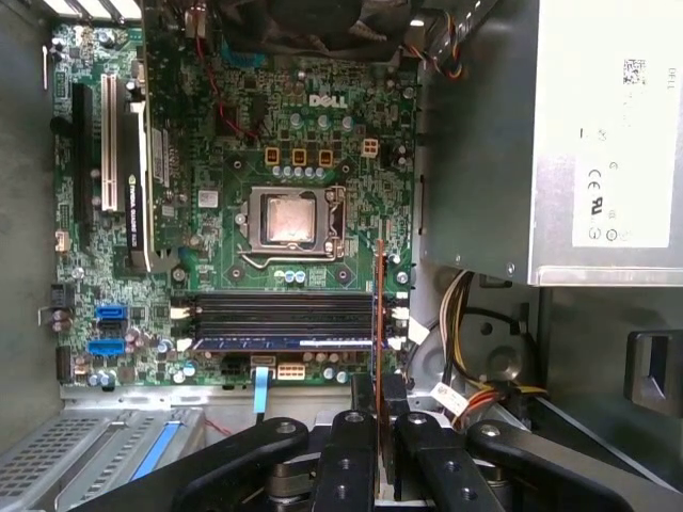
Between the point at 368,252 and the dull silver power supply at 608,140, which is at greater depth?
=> The point at 368,252.
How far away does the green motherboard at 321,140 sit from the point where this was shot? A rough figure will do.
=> About 29 cm.
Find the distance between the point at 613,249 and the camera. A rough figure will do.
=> About 17 cm.
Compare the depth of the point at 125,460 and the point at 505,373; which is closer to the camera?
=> The point at 125,460.
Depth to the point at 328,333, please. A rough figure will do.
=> About 29 cm.
